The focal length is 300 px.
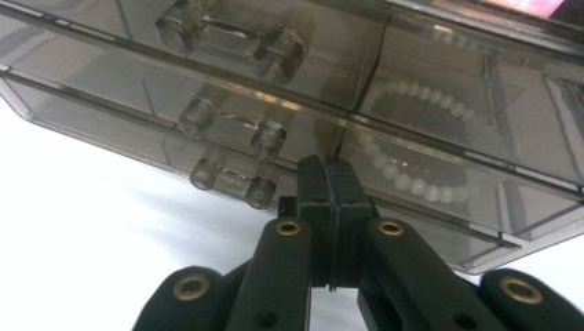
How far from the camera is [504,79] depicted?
6.8cm

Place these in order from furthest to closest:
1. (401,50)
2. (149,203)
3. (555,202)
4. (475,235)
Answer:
(149,203)
(475,235)
(555,202)
(401,50)

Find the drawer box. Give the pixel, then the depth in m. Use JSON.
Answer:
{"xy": [427, 88], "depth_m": 0.075}

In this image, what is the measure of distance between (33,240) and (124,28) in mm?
98

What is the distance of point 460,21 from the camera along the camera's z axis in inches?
2.41

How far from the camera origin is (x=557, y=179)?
0.09m

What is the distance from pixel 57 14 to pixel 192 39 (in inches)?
2.12

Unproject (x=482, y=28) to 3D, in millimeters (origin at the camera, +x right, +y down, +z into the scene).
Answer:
(39, -28, 61)

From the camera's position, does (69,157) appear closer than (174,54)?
No

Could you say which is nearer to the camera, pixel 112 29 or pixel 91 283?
pixel 112 29

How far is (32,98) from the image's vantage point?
0.439ft

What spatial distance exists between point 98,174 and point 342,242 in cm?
12.6

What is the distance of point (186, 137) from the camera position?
0.396ft

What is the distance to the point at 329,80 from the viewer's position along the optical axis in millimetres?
81

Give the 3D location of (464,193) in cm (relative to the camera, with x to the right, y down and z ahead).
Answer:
(5.8, 1.0, 10.0)

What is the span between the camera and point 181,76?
0.314ft

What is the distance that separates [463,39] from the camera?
0.209 ft

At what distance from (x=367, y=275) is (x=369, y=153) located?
0.109 feet
